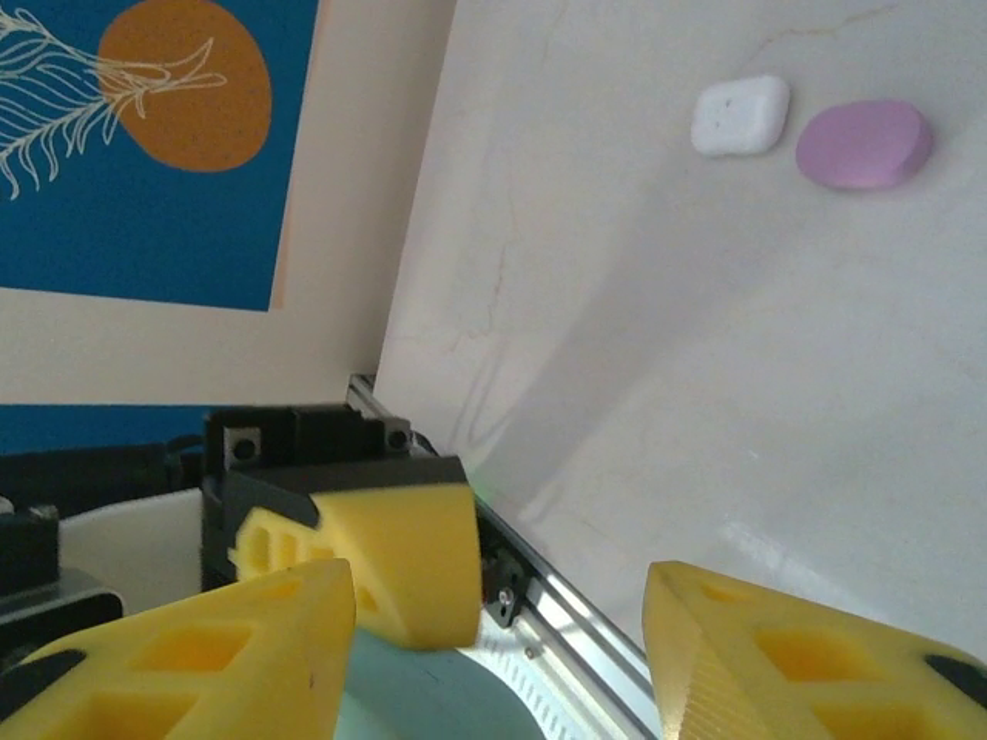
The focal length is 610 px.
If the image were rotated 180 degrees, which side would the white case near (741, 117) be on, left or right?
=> Left
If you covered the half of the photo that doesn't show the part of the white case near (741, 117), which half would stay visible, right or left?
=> Right
